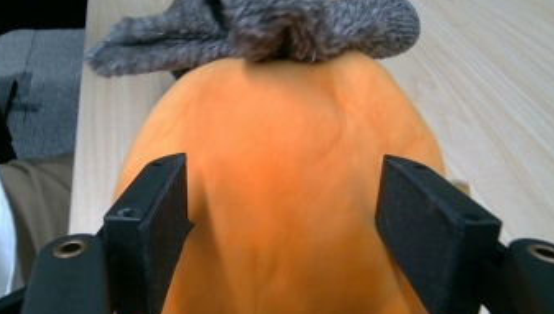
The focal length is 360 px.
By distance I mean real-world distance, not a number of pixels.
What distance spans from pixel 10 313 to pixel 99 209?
146 mm

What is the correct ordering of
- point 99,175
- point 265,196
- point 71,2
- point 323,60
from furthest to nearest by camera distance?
point 71,2, point 99,175, point 323,60, point 265,196

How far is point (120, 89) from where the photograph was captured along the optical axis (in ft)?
0.853

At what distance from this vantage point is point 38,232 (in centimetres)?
27.0

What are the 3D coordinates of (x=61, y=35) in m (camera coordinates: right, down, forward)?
(-0.914, -0.516, 1.431)

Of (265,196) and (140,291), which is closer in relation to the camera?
(140,291)

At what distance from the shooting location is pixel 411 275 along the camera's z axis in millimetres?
85

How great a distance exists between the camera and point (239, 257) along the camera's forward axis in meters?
0.098

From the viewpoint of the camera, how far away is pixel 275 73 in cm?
13.5

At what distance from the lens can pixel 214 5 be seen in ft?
0.475

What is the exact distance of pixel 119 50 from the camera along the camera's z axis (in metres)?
0.153

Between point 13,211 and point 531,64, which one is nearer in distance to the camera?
point 13,211

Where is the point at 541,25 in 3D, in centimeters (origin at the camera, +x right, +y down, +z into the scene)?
(22.9, -11.5, 32.8)

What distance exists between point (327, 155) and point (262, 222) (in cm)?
2.8

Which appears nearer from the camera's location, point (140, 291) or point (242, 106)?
point (140, 291)

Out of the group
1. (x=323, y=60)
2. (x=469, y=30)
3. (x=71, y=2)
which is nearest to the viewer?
(x=323, y=60)

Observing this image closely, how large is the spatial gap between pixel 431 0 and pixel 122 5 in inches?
11.81

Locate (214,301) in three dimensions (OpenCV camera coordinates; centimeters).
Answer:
(-1.7, 4.0, 9.7)

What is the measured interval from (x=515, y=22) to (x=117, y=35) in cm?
33.9

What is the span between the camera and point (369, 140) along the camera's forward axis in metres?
0.117

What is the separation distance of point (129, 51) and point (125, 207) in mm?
109

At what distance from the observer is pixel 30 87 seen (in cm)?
122.3

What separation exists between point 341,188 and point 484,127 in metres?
0.188
